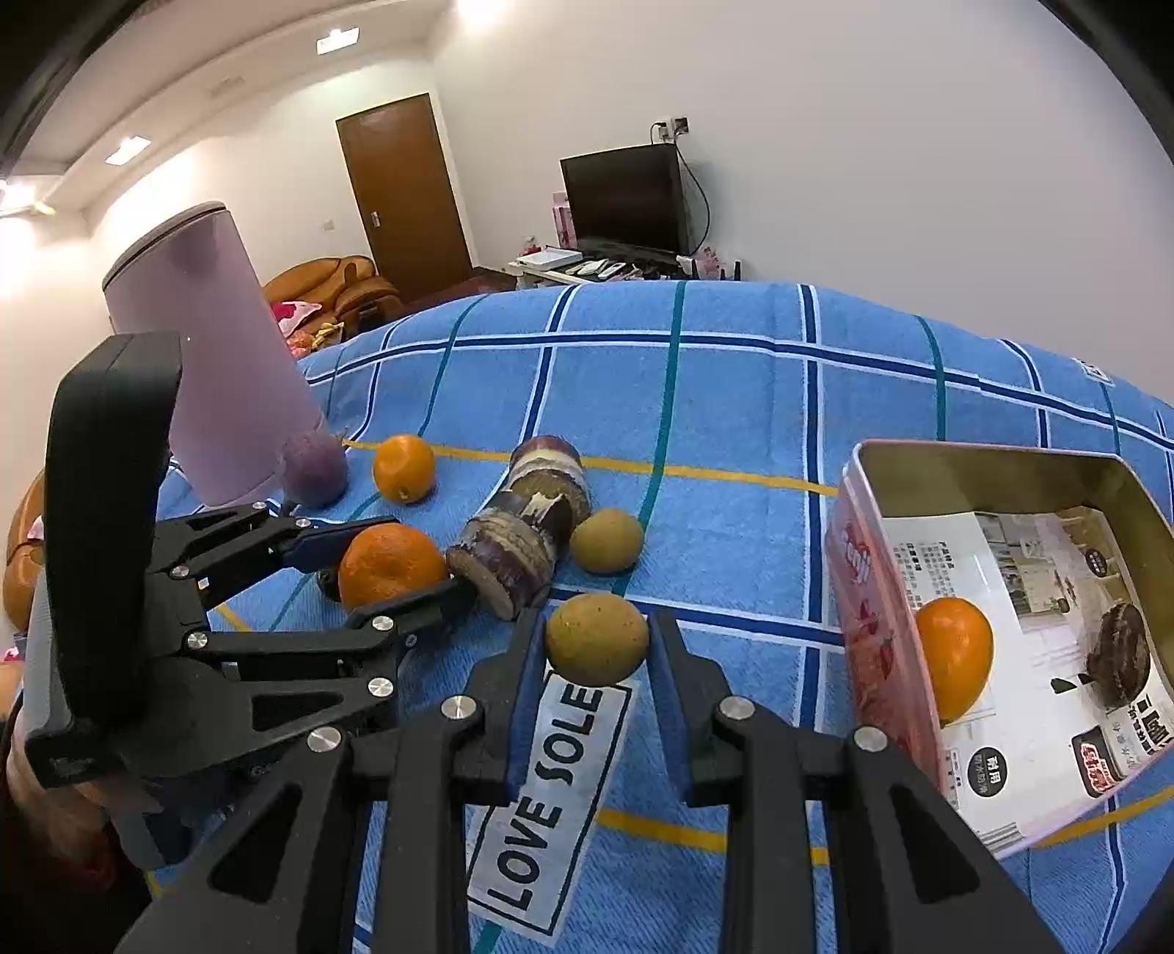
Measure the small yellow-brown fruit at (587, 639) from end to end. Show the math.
Physical size ≈ 2.6 cm
Edge pixels: (546, 639), (648, 639)
Apparent size = 648 - 546 = 102 px
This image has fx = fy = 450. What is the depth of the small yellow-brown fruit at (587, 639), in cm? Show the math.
Depth = focal length × physical size / apparent size = 450 × 2.6 / 102 = 11.5 cm
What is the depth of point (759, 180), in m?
1.101
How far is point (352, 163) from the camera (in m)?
2.726
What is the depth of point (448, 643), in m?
0.170
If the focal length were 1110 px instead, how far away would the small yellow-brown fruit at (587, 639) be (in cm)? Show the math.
Depth = focal length × physical size / apparent size = 1110 × 2.6 / 102 = 28.3 cm
